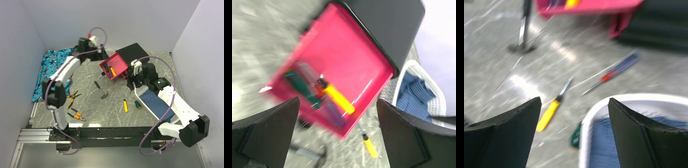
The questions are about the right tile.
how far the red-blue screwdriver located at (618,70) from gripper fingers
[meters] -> The fingertips are 0.203 m from the red-blue screwdriver located at (618,70).
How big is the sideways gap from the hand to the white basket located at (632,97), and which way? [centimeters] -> From here, 10.1 cm right.
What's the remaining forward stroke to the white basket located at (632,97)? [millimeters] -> Around 57 mm forward.
